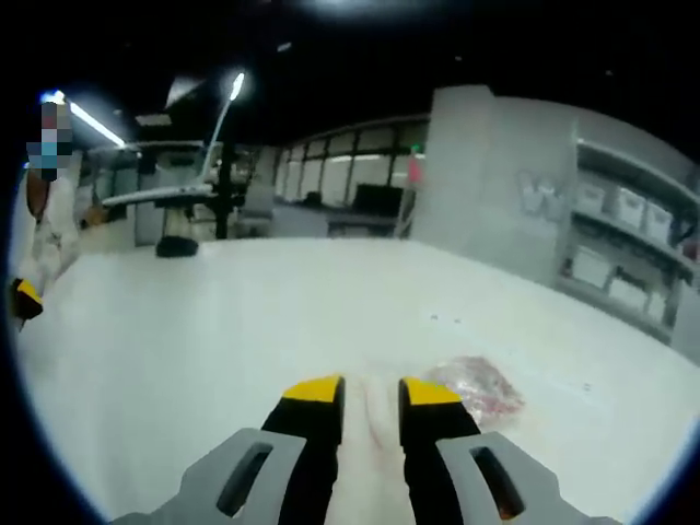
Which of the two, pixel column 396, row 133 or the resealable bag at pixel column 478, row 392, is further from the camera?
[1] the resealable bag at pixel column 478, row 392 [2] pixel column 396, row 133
2
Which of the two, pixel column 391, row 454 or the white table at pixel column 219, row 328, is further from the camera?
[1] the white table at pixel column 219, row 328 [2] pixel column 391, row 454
1
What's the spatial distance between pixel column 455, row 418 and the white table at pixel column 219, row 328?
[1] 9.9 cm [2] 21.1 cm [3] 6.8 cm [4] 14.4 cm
2
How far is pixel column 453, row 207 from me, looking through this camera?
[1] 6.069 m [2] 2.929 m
2
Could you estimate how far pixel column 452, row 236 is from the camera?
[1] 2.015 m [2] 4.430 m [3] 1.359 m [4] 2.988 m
4
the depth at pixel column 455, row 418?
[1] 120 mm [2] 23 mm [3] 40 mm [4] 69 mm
4
